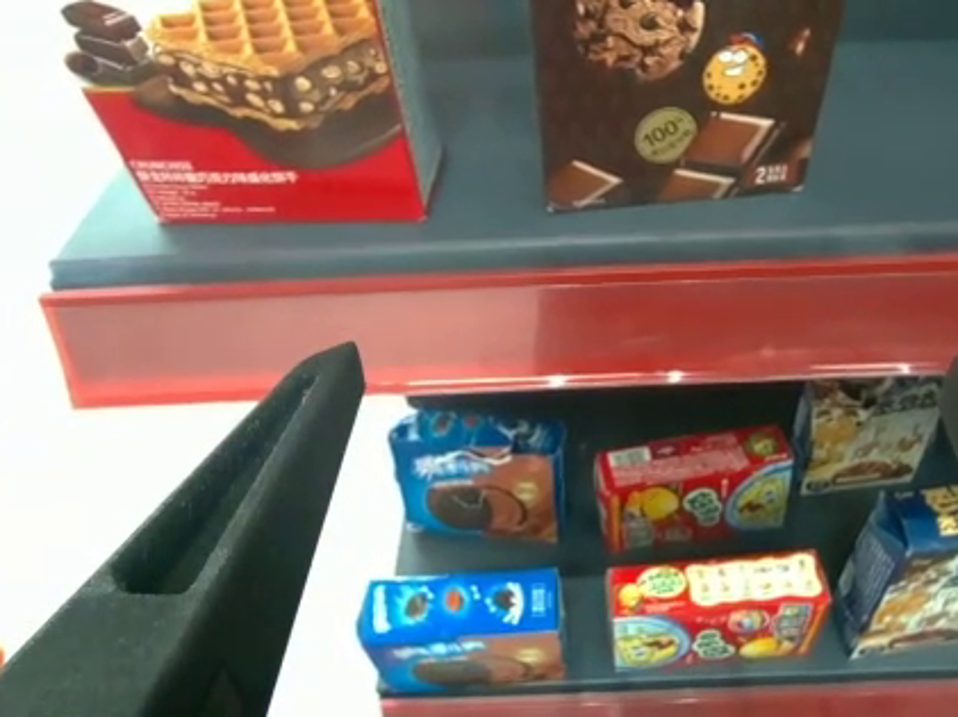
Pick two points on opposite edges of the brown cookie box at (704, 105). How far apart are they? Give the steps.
Actual size ~ 8.5 cm
Edge pixels: (538, 105), (820, 105)
Size in the image = 820 - 538 = 282 px
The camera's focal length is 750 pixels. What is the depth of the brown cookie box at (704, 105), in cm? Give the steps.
Distance = focal length * actual size / size in the image = 750 * 8.5 / 282 = 22.6 cm
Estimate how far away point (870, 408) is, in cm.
52.8
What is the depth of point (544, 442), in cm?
52.8
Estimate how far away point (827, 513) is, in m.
0.590
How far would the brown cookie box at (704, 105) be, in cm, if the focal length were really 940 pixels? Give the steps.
Distance = focal length * actual size / size in the image = 940 * 8.5 / 282 = 28.3 cm
